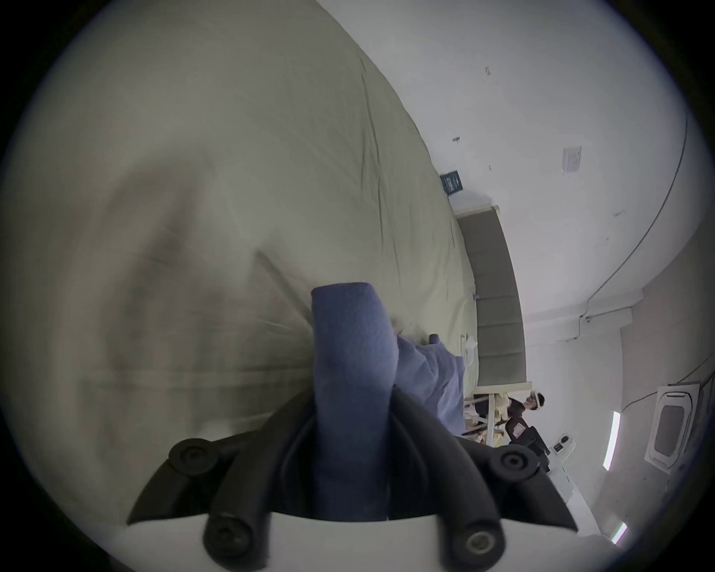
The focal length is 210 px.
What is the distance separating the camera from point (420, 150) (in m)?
0.635

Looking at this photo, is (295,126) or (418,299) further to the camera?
(418,299)

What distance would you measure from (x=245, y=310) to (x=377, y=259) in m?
0.139

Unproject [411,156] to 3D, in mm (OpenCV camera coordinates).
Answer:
(127, -311, 434)

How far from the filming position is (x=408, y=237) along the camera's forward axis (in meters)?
0.294

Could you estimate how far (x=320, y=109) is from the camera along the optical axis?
6.02 inches

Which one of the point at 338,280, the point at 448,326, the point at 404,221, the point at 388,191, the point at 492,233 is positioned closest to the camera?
the point at 338,280

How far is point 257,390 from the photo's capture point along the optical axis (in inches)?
3.27

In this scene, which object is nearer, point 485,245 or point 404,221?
point 404,221

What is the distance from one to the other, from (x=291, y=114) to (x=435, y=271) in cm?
38.4

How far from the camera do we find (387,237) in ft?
0.756

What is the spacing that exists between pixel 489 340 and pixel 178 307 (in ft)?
4.042

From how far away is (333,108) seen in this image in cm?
17.3

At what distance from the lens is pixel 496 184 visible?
3.587 ft

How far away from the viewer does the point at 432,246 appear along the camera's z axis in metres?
0.436

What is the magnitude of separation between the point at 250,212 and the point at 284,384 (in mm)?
89

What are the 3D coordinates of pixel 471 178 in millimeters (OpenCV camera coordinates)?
(717, -686, 1104)

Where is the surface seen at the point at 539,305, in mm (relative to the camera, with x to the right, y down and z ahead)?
(2316, 237, 2054)

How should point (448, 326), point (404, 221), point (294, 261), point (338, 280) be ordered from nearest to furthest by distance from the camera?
point (294, 261) < point (338, 280) < point (404, 221) < point (448, 326)

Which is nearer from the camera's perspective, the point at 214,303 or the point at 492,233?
the point at 214,303

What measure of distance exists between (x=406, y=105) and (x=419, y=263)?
3.046 feet

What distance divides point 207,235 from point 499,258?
1.378m

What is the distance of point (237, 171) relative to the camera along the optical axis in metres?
0.086
